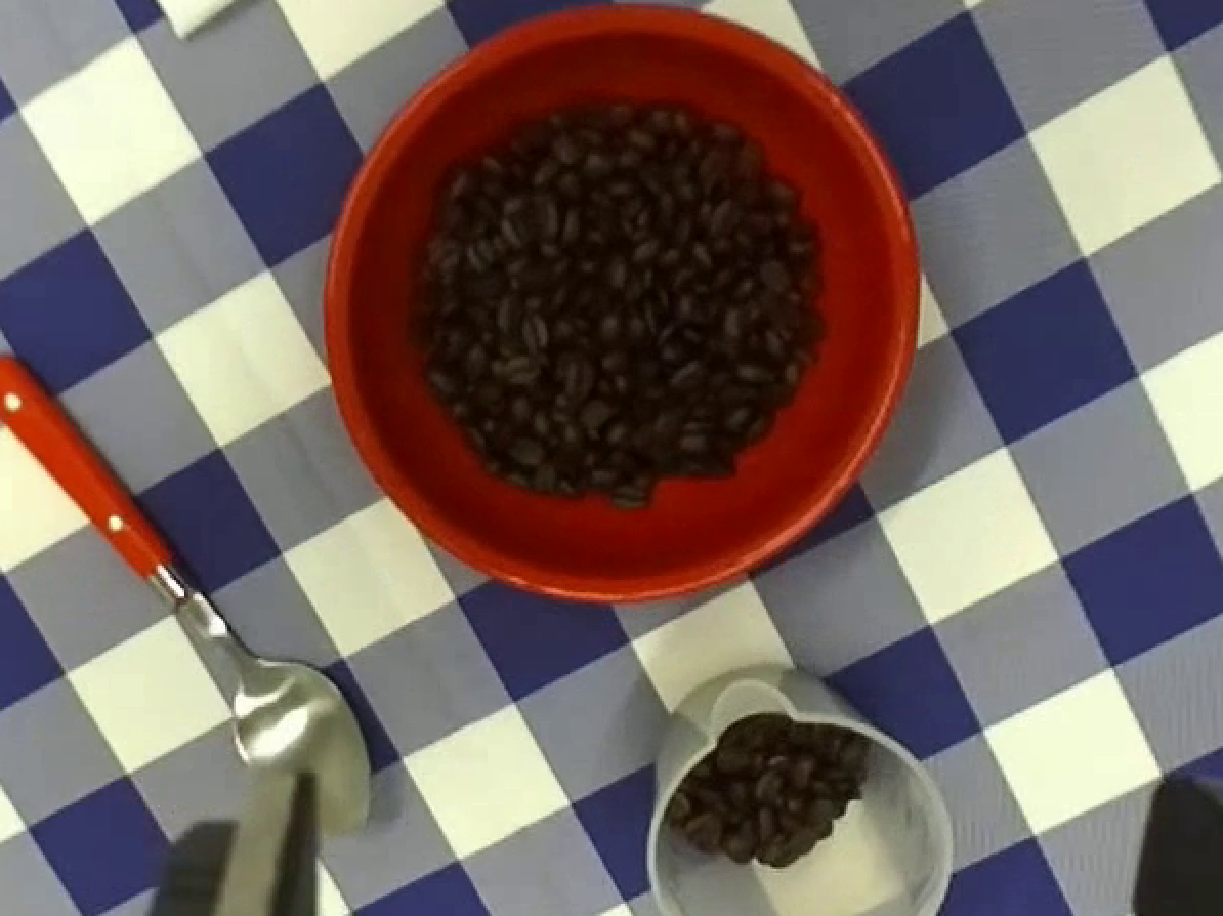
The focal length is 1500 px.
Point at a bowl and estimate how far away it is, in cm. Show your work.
Pixel: (597, 56)
Edge pixels: (620, 7), (620, 599)
Size in the image = 599 - 7 = 592 px
Actual size: about 16.1 cm
Distance from the camera = focal length * actual size / size in the image = 1500 * 16.1 / 592 = 40.8 cm
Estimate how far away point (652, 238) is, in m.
0.45
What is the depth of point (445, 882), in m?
0.53
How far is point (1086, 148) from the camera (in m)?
0.45
